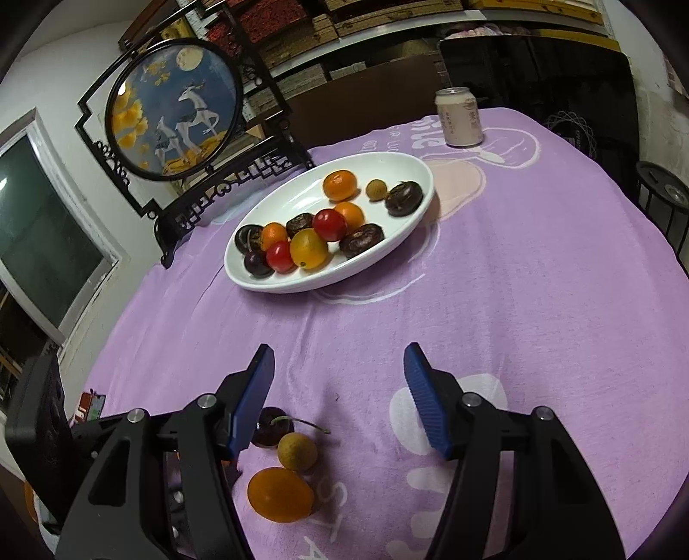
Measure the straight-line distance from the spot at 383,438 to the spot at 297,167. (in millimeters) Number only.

533

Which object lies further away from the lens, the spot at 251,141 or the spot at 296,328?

spot at 251,141

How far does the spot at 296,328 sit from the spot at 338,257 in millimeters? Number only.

79

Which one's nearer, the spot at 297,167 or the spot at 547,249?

spot at 547,249

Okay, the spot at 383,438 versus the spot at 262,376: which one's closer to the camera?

spot at 262,376

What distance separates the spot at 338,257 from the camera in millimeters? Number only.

253

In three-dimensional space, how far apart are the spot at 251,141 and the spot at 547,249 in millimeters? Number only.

1261

